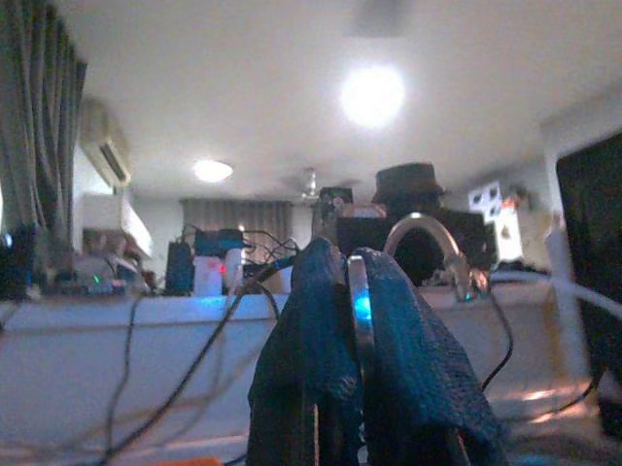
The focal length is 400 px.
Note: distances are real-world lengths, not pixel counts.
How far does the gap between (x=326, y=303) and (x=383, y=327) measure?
11 millimetres

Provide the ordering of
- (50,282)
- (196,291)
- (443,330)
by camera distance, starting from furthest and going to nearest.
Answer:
1. (196,291)
2. (50,282)
3. (443,330)

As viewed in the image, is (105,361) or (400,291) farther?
(105,361)

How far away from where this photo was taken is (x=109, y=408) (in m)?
0.491

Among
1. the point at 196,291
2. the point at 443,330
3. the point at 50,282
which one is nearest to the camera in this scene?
the point at 443,330

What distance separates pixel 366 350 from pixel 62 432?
56.1 centimetres

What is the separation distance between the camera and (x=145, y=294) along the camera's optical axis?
54.3cm

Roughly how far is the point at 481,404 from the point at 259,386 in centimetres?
3.5

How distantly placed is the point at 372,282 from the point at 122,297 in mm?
511

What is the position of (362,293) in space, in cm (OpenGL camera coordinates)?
(0.8, -1.0, -7.1)

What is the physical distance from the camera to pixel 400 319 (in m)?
0.068

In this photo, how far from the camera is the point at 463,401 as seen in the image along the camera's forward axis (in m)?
0.060

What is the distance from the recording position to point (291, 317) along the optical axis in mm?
70

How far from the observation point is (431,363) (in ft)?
0.206

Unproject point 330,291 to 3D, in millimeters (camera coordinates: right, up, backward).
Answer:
(3, -10, -72)

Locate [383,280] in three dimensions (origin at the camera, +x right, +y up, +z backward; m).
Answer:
(0.013, -0.008, -0.075)

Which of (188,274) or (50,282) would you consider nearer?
(50,282)

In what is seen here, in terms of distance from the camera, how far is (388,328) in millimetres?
67

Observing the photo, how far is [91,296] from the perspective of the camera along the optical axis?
47.9 cm

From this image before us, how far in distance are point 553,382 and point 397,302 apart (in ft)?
2.632

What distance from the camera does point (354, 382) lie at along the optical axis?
2.41 inches

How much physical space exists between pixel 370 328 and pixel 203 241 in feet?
1.945
